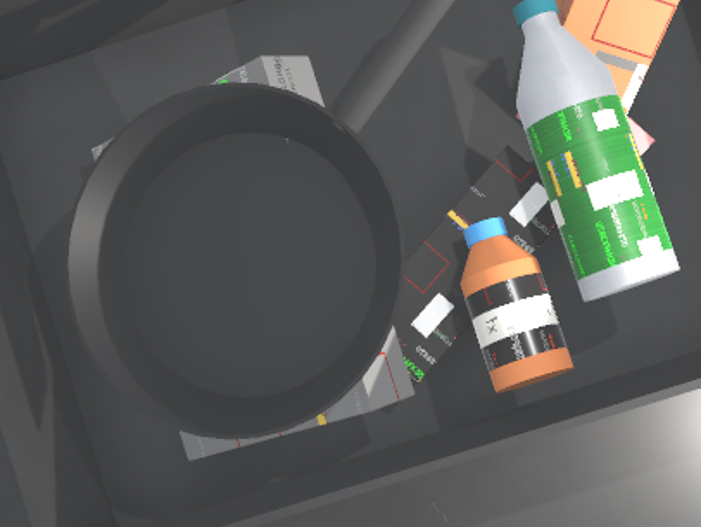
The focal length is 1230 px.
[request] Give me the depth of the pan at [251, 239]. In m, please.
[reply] The camera is 0.870m from the pan at [251, 239].
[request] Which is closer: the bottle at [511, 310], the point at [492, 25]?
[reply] Closer: the bottle at [511, 310]
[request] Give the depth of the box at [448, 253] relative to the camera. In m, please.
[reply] It's 0.937m away.
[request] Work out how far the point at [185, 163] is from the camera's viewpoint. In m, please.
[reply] Around 0.883m.
